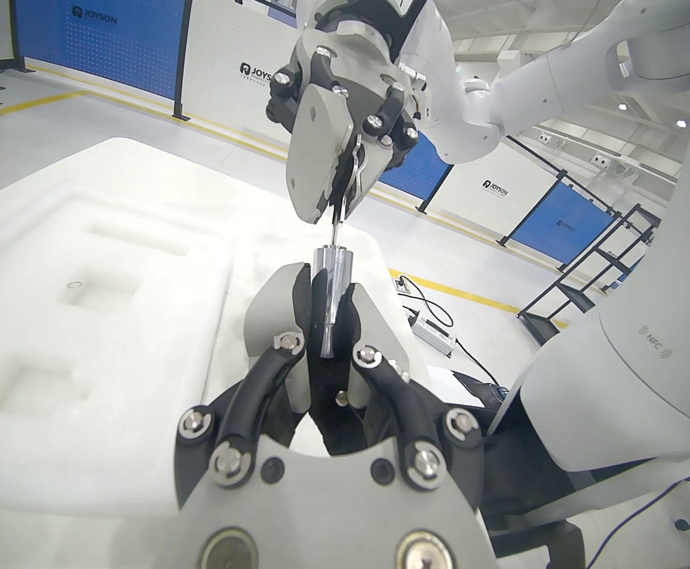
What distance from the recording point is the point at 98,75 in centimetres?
212.8

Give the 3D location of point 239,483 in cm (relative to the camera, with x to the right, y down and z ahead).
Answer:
(-2.0, 4.2, 5.4)

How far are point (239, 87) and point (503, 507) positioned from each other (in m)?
3.229

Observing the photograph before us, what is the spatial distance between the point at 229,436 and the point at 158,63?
3.279 metres

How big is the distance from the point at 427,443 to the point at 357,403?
0.030 meters

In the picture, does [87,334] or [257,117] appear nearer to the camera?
[87,334]

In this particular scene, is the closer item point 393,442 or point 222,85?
point 393,442

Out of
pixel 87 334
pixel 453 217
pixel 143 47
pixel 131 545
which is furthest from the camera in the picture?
pixel 453 217

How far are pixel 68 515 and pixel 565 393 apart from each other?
525 millimetres

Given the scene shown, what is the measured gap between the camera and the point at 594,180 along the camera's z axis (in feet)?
11.775

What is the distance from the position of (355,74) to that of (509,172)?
3724 mm

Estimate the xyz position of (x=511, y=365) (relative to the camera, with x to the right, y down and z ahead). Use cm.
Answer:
(118.6, 49.1, 163.8)

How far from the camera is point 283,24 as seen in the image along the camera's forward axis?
2.027 metres

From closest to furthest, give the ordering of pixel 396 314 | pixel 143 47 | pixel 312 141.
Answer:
pixel 312 141
pixel 396 314
pixel 143 47

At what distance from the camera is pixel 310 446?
9.01 inches

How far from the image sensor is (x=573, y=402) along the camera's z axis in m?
0.329

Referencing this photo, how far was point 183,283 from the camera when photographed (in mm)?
257

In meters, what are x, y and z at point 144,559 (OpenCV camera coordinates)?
(-0.108, 0.157, 0.132)

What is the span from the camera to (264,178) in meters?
2.141

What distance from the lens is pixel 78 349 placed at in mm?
175

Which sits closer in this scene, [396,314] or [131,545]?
[131,545]

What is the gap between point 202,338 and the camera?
0.713 feet

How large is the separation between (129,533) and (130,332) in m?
0.133
